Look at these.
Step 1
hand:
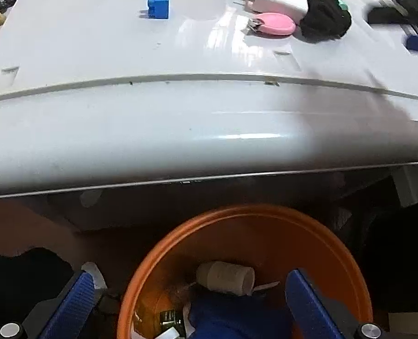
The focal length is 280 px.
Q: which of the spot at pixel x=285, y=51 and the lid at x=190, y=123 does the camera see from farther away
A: spot at pixel x=285, y=51
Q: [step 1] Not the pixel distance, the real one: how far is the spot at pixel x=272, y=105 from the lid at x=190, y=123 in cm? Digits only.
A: 6.4
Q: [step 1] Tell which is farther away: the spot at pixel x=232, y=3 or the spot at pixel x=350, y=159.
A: spot at pixel x=232, y=3
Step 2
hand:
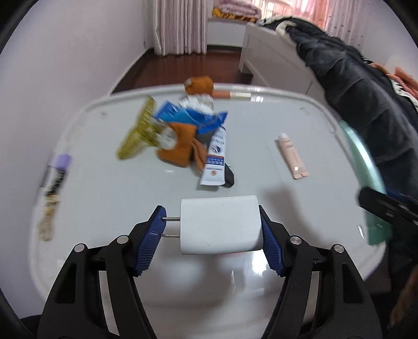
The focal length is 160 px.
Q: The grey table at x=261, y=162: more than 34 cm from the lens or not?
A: no
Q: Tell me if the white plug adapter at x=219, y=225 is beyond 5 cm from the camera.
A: yes
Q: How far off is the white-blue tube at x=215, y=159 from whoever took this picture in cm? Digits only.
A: 21.1
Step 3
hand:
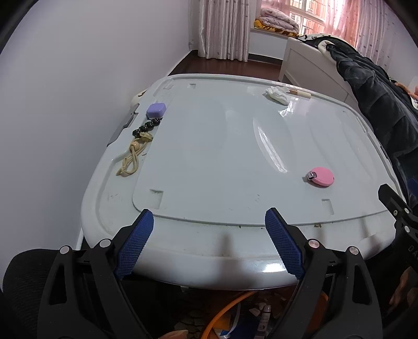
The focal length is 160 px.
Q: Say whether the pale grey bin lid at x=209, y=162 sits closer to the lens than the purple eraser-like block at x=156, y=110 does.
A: yes
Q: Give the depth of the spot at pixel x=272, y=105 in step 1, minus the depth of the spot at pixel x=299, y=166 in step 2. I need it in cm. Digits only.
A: -3.6
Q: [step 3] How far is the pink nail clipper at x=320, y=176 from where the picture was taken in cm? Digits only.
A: 19.1
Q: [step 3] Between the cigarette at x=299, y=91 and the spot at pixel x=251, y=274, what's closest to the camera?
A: spot at pixel x=251, y=274
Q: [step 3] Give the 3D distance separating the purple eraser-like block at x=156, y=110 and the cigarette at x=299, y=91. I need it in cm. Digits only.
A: 35.8
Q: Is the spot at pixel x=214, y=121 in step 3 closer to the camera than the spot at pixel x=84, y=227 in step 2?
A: no
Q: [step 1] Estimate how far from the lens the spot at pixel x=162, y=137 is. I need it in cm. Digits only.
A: 16.5
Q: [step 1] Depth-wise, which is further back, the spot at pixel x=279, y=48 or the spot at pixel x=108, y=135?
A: spot at pixel x=279, y=48
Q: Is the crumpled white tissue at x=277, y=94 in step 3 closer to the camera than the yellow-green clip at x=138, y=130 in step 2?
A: no
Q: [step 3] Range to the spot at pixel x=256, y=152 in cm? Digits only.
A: 22.8
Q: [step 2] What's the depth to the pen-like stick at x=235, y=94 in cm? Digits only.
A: 31.1
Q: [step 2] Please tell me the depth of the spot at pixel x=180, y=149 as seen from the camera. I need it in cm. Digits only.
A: 20.9
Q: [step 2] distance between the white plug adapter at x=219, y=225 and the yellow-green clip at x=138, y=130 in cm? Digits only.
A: 19.2
